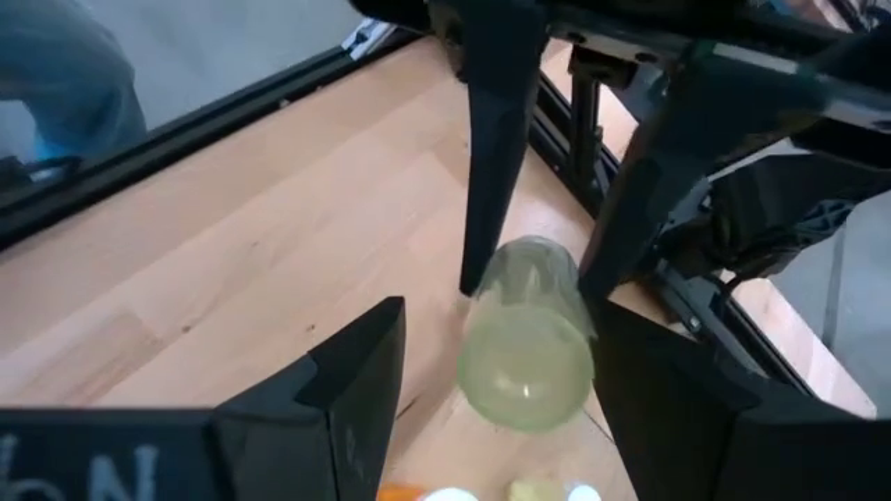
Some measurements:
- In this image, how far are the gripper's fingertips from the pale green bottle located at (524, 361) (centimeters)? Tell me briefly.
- The pale green bottle located at (524, 361) sits 3.0cm from the gripper's fingertips.
